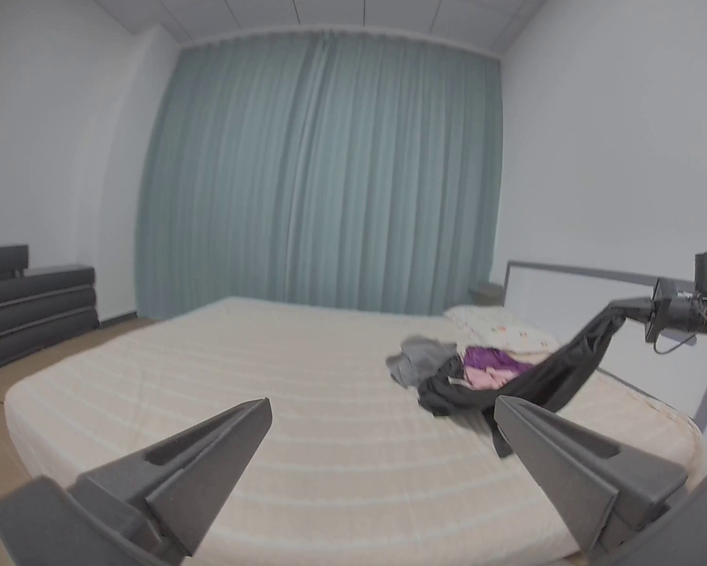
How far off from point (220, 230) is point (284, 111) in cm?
113.0

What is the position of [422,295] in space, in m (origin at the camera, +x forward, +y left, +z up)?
(1.929, -0.559, -0.099)

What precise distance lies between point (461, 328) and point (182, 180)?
8.406ft

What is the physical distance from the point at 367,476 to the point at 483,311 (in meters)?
1.332

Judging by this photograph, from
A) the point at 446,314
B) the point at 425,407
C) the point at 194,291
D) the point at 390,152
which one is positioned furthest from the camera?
the point at 194,291

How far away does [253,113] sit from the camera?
179.9 centimetres

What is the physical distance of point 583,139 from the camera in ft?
2.721

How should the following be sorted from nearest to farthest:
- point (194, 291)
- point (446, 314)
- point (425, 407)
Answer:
1. point (425, 407)
2. point (446, 314)
3. point (194, 291)

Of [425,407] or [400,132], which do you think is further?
[400,132]

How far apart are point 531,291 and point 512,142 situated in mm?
1257

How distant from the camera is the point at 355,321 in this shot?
139.8 cm

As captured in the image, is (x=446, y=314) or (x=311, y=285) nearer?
(x=446, y=314)

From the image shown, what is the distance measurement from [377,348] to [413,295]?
1.014 m

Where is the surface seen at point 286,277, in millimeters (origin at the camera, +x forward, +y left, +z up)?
(1943, 535, 46)

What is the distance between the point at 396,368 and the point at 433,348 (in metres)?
0.154

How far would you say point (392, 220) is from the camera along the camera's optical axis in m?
1.859

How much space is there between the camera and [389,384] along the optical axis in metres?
0.719

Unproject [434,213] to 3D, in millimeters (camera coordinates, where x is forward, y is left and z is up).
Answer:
(1839, -642, 559)

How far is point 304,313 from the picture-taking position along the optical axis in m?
1.472

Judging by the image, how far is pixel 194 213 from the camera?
6.318ft

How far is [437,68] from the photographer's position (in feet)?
5.474

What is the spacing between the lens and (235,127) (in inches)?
71.70

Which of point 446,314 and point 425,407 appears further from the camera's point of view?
point 446,314
